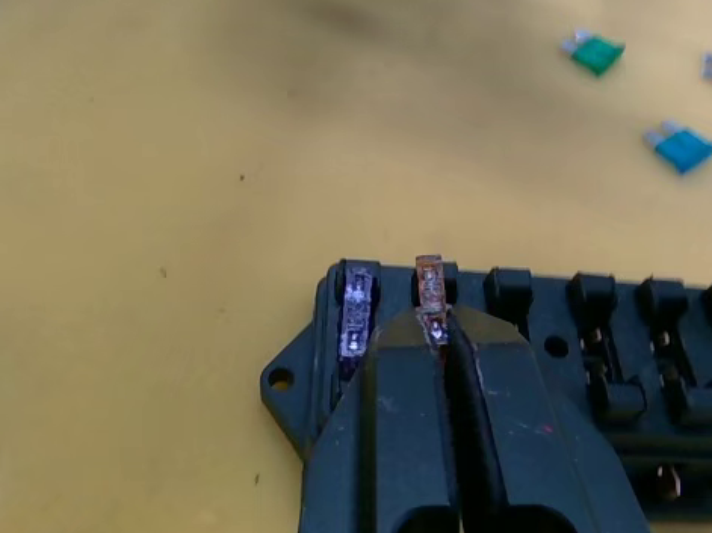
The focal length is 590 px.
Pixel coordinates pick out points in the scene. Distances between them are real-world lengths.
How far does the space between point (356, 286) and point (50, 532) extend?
76mm

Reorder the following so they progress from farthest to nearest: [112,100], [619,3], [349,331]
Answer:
[619,3], [112,100], [349,331]

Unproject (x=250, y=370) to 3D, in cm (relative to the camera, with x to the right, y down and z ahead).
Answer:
(-2.4, 2.4, 13.7)

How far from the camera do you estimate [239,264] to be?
0.490 ft

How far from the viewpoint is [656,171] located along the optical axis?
0.19 metres

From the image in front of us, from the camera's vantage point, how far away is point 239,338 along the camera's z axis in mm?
140

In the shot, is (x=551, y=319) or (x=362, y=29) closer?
(x=551, y=319)

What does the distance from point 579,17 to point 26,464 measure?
23.8 centimetres

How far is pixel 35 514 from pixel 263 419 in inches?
1.83

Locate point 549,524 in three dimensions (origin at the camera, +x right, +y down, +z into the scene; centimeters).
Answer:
(1.9, 2.6, 5.8)

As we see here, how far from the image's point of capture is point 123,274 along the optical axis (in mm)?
141

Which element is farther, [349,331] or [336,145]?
[336,145]

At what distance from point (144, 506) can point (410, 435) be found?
0.08 metres

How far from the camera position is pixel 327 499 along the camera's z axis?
2.37 inches

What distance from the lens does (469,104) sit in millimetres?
196

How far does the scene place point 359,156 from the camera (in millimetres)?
175

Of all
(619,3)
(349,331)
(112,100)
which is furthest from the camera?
(619,3)

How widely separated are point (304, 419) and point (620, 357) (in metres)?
0.07

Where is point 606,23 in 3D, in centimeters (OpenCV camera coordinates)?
(10.2, -9.8, 23.5)

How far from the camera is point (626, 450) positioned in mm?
118

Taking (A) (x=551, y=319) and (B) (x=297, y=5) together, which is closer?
(A) (x=551, y=319)

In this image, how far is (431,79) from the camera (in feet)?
0.66

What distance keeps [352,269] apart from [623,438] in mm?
65
